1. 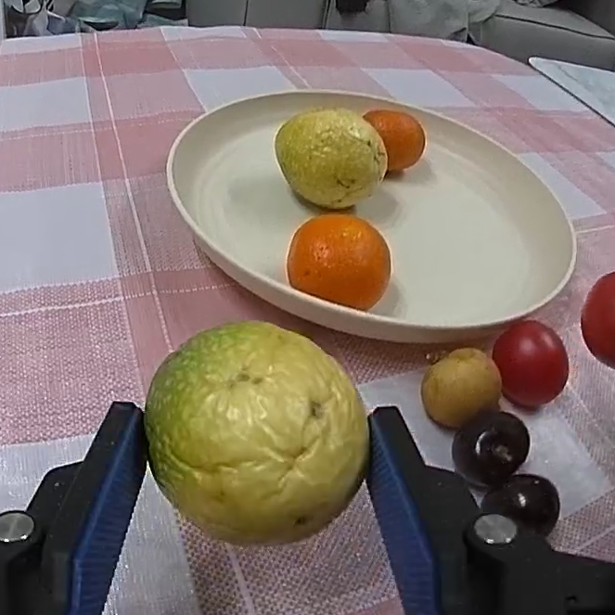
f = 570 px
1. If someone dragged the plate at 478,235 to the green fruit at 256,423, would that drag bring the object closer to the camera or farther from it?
Closer
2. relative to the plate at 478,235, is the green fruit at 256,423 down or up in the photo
Down
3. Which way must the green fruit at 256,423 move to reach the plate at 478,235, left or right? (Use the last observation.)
Right
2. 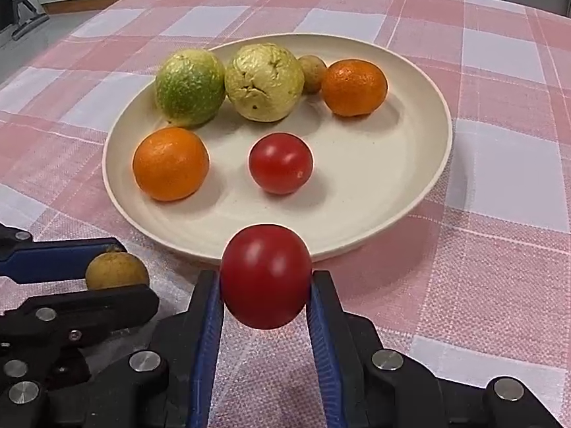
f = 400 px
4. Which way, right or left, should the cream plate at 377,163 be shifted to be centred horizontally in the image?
Left
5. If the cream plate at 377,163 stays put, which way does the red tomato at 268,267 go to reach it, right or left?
Right
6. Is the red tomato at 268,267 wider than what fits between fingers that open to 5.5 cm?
No
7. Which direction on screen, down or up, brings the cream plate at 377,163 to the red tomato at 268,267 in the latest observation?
Down
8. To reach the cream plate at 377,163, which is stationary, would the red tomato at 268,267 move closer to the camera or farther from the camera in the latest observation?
Farther
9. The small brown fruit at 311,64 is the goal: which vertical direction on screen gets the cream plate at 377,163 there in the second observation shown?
Up
